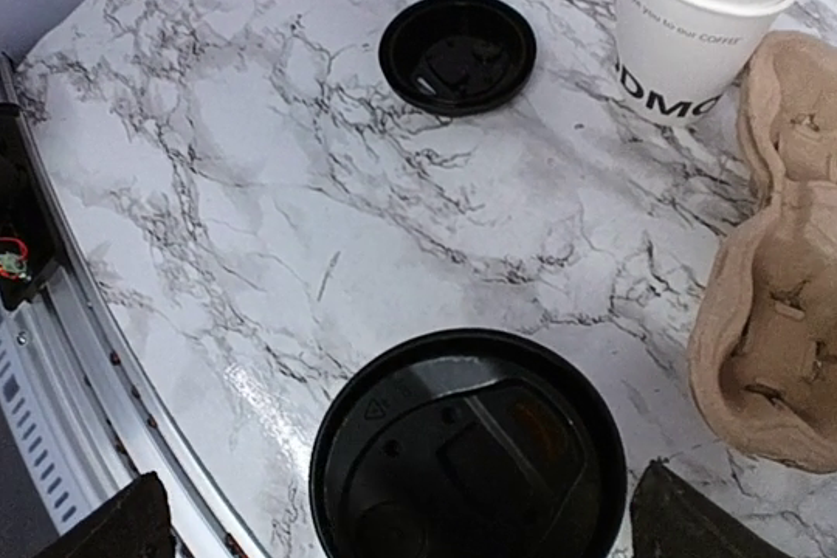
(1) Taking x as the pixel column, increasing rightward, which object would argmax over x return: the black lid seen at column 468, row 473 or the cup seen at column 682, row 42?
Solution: the cup
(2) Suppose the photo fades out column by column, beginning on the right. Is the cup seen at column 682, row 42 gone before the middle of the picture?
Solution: yes
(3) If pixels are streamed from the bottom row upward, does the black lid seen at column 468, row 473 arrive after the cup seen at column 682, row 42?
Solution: no
